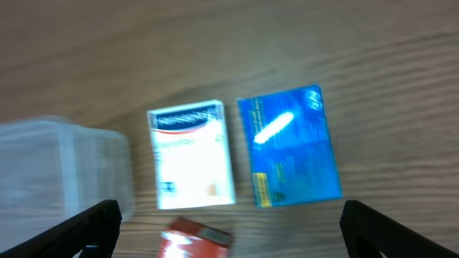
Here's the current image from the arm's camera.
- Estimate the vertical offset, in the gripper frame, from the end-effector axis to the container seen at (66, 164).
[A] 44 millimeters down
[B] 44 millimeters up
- [A]
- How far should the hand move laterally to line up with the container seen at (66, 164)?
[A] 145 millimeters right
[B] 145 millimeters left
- [B]
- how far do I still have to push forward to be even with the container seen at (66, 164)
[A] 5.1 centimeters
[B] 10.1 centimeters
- [B]
